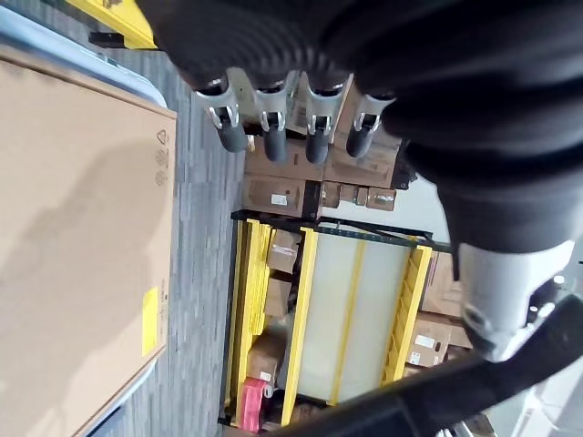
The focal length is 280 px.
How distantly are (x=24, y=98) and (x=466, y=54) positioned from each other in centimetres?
27.7

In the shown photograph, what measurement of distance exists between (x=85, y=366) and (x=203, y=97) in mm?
339

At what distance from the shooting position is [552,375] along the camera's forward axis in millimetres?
156

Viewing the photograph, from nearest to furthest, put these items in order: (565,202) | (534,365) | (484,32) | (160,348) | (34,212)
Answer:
(484,32) → (565,202) → (534,365) → (34,212) → (160,348)

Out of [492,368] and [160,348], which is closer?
[492,368]

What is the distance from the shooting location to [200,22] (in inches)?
2.45

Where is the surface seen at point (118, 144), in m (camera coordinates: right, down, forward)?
(-0.183, -0.093, 0.289)

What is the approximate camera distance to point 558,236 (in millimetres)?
68

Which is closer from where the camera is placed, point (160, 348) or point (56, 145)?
point (56, 145)

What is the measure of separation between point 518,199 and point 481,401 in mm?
153

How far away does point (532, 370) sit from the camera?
15.7 cm

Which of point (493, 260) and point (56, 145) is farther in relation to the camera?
point (56, 145)

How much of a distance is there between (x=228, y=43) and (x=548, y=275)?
0.347 feet

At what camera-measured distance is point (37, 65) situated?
7.98 inches

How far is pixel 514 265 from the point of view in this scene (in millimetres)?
77

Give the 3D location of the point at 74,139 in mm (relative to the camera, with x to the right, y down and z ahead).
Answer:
(-192, -82, 243)

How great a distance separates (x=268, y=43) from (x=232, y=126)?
0.092m

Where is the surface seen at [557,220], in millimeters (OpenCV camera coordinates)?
(59, -3, 65)

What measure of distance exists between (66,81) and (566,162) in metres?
0.313

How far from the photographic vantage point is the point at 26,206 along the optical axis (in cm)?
21.5

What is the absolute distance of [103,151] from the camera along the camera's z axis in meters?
0.273

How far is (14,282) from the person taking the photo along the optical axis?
0.216 meters

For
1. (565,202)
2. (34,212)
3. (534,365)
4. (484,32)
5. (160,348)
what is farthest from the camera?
(160,348)
